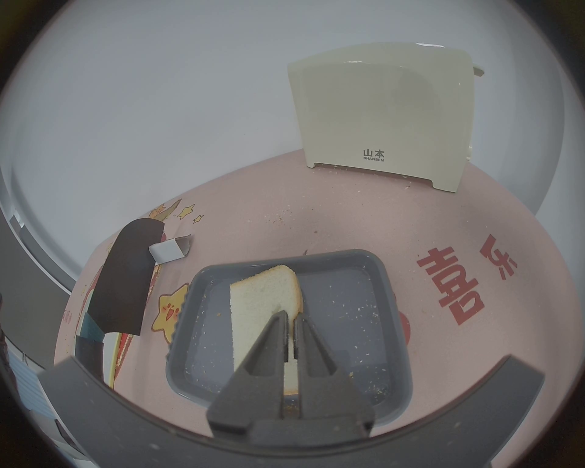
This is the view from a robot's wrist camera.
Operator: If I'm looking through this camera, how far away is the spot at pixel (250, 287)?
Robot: 10.9 cm
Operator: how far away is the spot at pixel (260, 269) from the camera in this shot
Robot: 12.5 cm
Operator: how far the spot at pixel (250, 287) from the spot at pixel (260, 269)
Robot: 1.9 cm
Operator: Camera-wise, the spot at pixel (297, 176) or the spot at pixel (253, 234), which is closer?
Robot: the spot at pixel (253, 234)
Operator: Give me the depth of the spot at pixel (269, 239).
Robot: 15.8 cm
